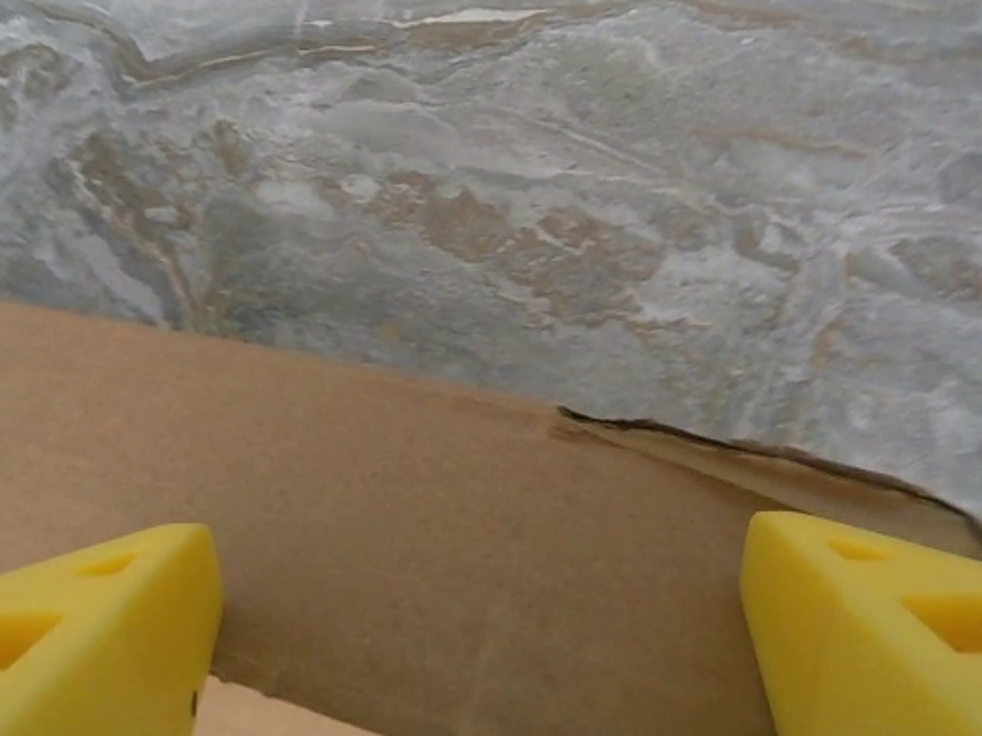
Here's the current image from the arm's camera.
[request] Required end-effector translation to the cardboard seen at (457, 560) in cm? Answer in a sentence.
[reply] Travel 0.3 centimeters to the left, 0.8 centimeters down and 0.7 centimeters forward.
